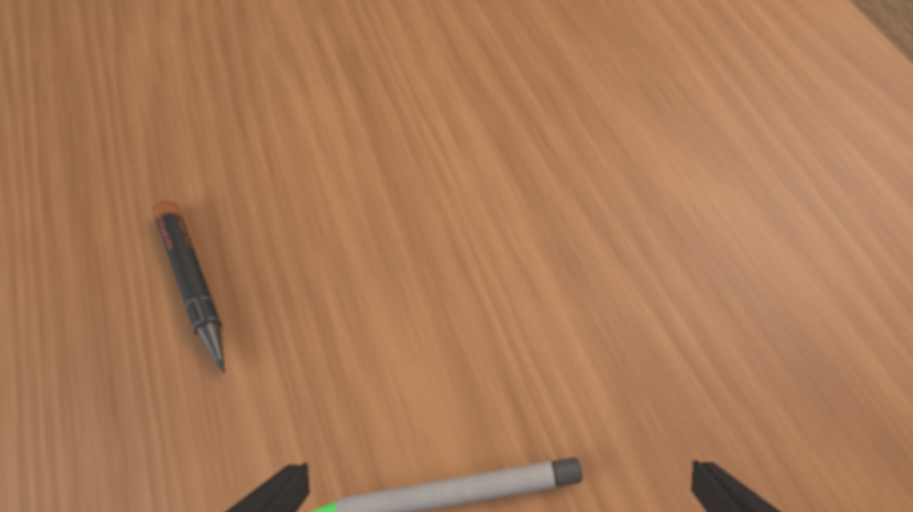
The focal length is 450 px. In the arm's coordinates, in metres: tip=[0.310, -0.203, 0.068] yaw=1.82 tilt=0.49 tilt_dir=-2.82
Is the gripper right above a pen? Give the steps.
Pen: at (448, 492)
Where the gripper would land: (507, 467)
Offset right in the picture ≈ -0.020 m
Offset up in the picture ≈ -0.007 m
Picture right, in the arm's axes = (cos(yaw), sin(yaw)) = (cos(1.82), sin(1.82)) = (-0.247, 0.969)
Picture up, in the arm's axes = (-sin(yaw), cos(yaw)) = (-0.969, -0.247)
Move = offset right * picture right + offset up * picture up = -0.020 * (-0.247, 0.969) + (-0.007) * (-0.969, -0.247) = (0.012, -0.018) m
Target = tip + move = (0.310, -0.203) + (0.012, -0.018) = (0.322, -0.221) m
Length of the move = sqrt(0.012^2 + (-0.018)^2) = 0.022 m
Lined up (within 0.02 m)? 0.022 >= 0.02, so no
